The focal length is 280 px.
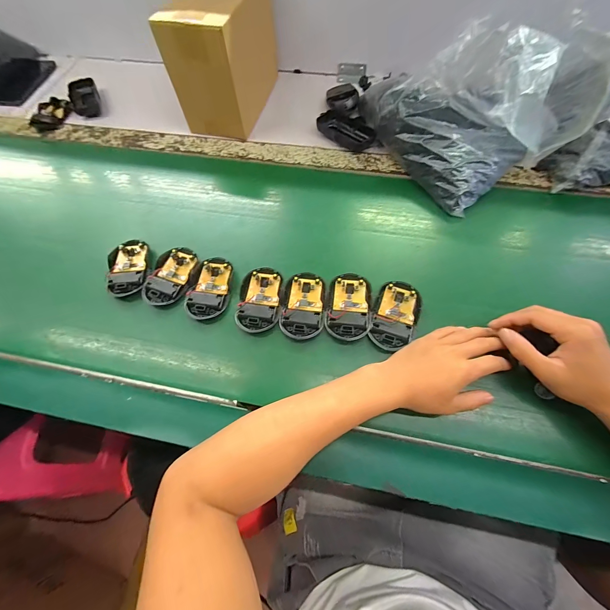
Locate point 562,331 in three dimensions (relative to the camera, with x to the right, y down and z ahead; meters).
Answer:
(0.264, 0.027, 0.292)

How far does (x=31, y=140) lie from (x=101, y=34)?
826mm

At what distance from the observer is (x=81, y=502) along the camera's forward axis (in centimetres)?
84.6

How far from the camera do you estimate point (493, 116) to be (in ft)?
1.318

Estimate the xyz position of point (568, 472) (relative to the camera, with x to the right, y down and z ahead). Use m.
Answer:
(0.277, 0.176, 0.299)

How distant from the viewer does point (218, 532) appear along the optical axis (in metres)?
0.228

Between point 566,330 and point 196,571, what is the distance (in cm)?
38.9

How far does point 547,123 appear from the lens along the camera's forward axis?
0.462m

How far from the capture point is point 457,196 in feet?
1.379

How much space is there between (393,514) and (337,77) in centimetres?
84.7

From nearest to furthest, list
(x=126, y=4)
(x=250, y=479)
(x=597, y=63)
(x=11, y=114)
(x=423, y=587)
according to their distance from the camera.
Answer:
(x=250, y=479), (x=423, y=587), (x=597, y=63), (x=11, y=114), (x=126, y=4)

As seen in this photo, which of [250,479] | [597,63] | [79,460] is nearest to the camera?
[250,479]

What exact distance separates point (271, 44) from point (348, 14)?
37.3cm

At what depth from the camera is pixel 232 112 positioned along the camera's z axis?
49.6cm

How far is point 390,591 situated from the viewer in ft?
1.192

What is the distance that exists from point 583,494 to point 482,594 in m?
0.220

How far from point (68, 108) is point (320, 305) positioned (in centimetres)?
67.8

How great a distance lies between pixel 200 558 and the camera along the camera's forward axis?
20.5 centimetres

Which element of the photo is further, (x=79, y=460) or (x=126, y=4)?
(x=126, y=4)

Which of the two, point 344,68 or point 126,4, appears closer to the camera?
point 344,68

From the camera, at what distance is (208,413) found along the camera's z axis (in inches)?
13.24

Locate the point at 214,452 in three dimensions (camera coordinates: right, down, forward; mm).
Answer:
(-85, 139, 269)
